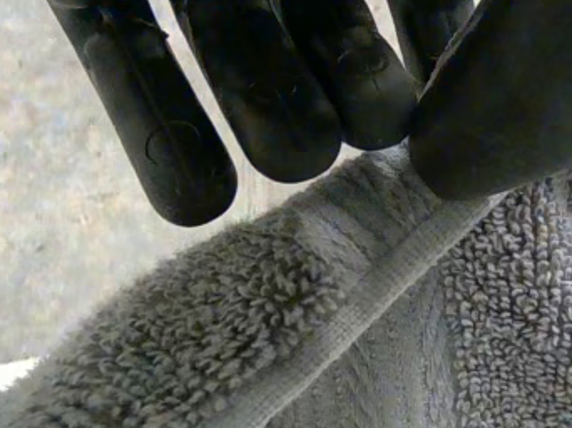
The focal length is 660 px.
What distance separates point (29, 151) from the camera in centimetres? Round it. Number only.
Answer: 60
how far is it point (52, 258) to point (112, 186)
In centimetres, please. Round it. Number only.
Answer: 8
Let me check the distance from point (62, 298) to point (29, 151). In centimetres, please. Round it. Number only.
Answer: 14
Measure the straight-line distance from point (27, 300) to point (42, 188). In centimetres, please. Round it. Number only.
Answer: 10
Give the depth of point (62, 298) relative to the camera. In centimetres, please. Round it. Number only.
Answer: 63
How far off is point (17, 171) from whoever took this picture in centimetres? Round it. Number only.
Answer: 60
